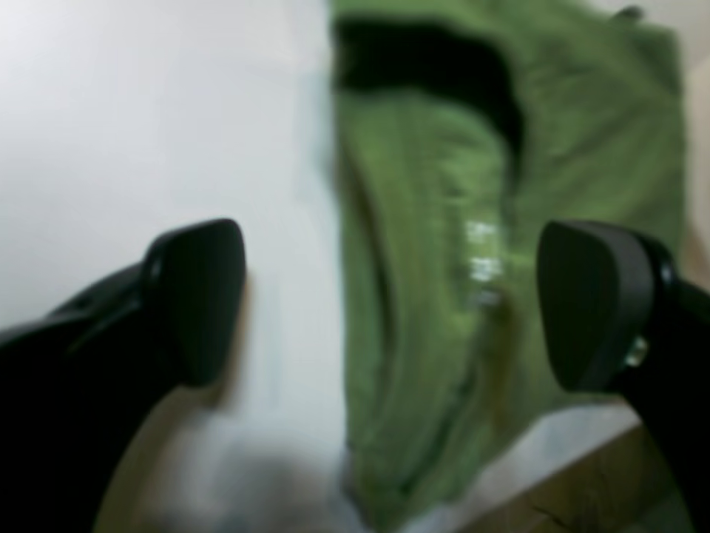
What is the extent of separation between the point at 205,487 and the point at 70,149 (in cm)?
10.2

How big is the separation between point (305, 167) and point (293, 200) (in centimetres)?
1.2

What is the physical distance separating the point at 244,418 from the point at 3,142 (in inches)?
3.79

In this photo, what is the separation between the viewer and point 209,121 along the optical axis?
0.127 meters

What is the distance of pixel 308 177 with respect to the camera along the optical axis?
142 mm

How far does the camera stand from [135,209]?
4.64 inches

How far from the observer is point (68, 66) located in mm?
112

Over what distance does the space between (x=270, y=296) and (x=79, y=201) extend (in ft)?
0.185

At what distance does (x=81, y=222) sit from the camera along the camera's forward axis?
0.112m

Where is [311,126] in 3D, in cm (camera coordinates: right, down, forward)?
(-1.5, -4.9, 14.3)

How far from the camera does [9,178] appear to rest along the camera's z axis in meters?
0.106

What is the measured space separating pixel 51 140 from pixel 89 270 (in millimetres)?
34

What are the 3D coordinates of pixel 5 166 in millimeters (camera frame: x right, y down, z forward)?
(-85, -24, 106)

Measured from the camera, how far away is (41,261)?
108 mm

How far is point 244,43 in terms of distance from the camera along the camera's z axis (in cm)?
13.3

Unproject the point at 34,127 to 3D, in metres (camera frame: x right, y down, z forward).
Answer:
(-0.080, -0.035, 0.109)

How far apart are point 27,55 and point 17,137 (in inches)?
0.83

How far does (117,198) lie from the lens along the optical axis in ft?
0.380
